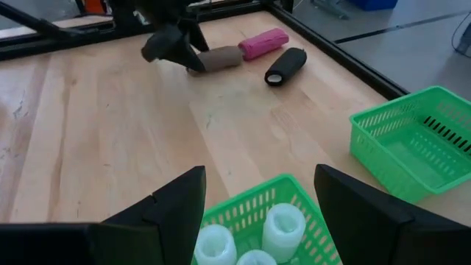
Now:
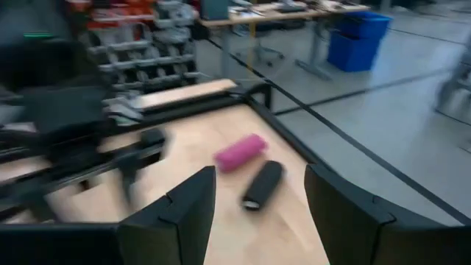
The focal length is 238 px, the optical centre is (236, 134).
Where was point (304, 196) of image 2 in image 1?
[326, 78]
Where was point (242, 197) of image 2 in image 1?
[265, 74]
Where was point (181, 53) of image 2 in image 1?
out of view
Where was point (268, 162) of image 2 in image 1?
[291, 48]
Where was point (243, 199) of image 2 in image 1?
[267, 75]
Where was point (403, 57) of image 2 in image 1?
out of view
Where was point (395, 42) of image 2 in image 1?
out of view
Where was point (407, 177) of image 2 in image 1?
hidden
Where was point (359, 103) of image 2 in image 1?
[376, 43]
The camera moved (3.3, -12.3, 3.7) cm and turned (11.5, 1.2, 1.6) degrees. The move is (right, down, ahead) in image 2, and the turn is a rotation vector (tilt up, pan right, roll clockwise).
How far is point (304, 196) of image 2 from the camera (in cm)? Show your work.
In image 1: (326, 78)
Lens distortion: small
Corrected for the turn = (326, 78) rotated by (-11.5, -1.2, -1.6) degrees = (317, 125)
Parallax in y = 125 - 196 = -71 px
Pixels from centre = 125 - 134 = -9 px
Depth = (focal length × move down - pixels from centre × move ahead) / parallax = (238 × (-12.3) - (-9) × 3.7) / (-71) = (-2927.4 - (-33.3)) / (-71) = -2894.1 / (-71) = 40.8 cm
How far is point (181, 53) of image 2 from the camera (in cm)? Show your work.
In image 1: out of view, so can't triangulate
Depth by eye ≈ 214.9 cm
